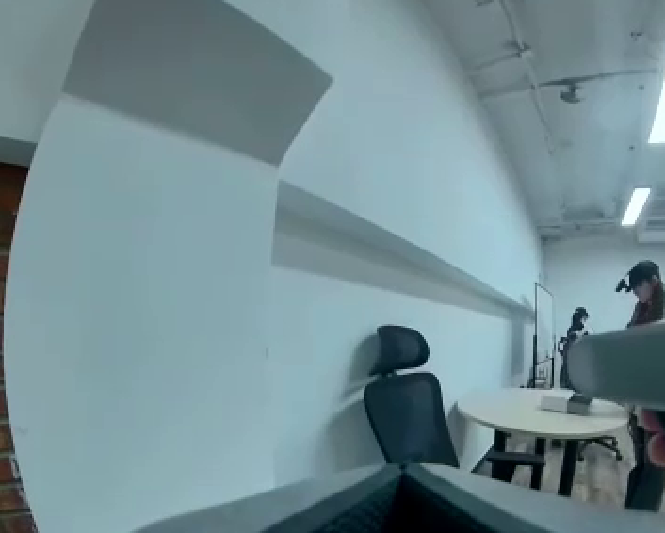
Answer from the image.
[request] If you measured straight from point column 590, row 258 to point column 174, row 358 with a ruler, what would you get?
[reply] I get 555.3 centimetres.
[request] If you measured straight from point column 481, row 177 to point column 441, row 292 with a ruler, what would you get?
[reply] I get 88.0 centimetres.
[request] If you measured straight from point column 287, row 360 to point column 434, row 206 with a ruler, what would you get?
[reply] I get 84.8 centimetres.
